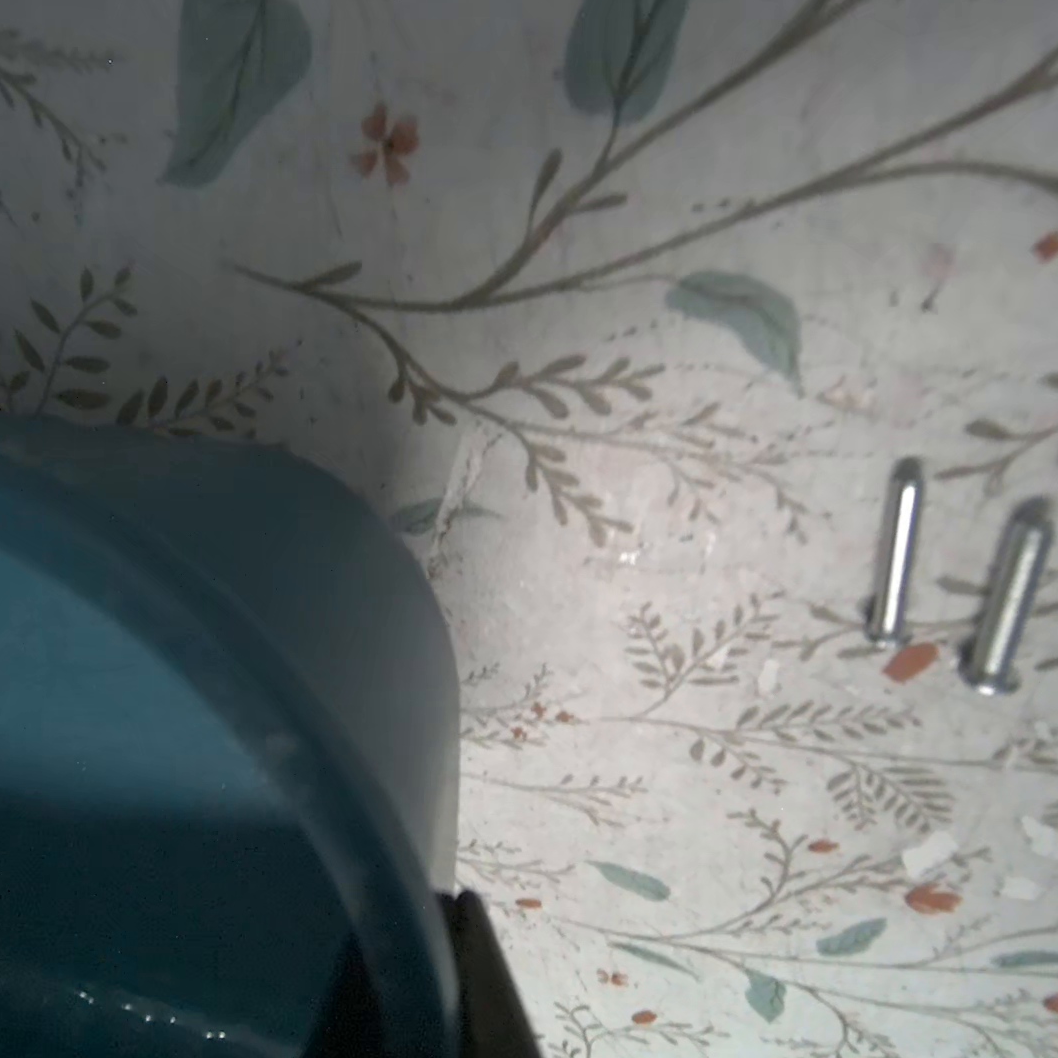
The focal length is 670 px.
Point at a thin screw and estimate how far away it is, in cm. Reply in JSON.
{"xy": [1028, 532], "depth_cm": 11.6}
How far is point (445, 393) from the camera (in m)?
0.125
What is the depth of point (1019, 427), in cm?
10.8
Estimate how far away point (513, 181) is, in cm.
10.4
